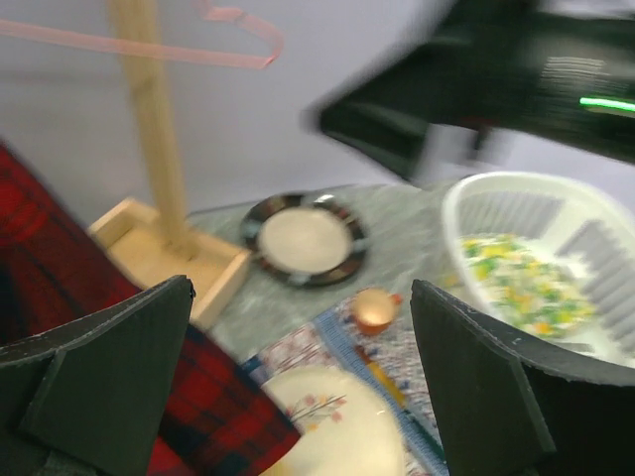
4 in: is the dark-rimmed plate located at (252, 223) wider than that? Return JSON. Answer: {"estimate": true}
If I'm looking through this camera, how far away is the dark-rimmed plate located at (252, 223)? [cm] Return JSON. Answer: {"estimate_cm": 68.8}
